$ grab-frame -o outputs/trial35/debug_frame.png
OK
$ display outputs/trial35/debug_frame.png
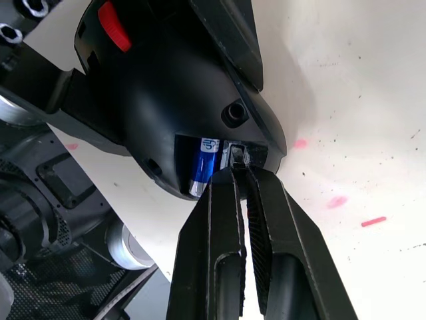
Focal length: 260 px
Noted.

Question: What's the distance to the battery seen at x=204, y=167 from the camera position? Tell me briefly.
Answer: Looks like 115 millimeters.

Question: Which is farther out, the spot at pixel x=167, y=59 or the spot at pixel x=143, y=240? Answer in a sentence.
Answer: The spot at pixel x=143, y=240 is further away.

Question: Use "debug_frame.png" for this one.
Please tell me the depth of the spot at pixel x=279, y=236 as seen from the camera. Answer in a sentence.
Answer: It's roughly 62 millimeters from the lens.

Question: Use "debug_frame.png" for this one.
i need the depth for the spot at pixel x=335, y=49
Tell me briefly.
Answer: Roughly 103 millimeters.

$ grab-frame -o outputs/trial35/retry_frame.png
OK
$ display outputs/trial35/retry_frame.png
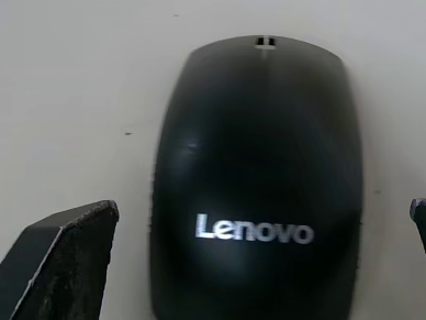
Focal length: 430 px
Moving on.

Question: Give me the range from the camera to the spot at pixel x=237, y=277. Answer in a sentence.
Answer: The camera is 94 millimeters from the spot at pixel x=237, y=277.

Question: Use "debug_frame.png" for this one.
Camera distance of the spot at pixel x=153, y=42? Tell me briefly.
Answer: Around 90 millimeters.

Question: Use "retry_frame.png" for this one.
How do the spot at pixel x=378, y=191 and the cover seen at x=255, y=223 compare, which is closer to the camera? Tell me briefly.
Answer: Looks like the cover seen at x=255, y=223.

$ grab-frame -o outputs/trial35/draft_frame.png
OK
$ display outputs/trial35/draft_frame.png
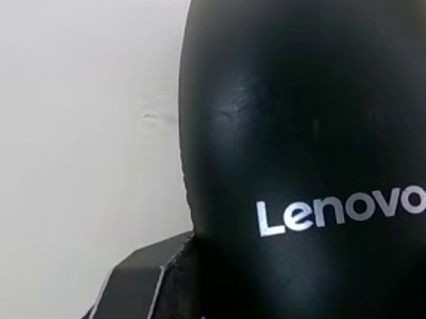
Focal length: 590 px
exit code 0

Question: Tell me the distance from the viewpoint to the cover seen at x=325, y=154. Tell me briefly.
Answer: 87 millimeters, roughly.

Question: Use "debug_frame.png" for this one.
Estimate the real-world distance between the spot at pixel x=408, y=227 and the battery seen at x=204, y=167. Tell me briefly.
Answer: Roughly 103 millimeters.

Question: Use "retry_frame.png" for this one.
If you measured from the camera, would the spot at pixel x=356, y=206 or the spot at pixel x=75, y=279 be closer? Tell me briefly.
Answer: Looks like the spot at pixel x=75, y=279.

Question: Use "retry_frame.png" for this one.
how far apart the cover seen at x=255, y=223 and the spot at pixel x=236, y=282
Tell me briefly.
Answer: Around 14 millimeters, point to point.

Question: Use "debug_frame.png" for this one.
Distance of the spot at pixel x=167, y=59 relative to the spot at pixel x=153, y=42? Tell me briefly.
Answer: Somewhere around 8 millimeters.

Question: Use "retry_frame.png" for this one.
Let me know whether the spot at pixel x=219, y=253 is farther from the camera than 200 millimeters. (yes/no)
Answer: no

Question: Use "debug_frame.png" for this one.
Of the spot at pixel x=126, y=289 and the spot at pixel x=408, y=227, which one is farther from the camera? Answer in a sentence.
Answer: The spot at pixel x=126, y=289 is farther.

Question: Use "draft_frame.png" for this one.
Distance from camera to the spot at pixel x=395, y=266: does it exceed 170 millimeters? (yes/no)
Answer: no

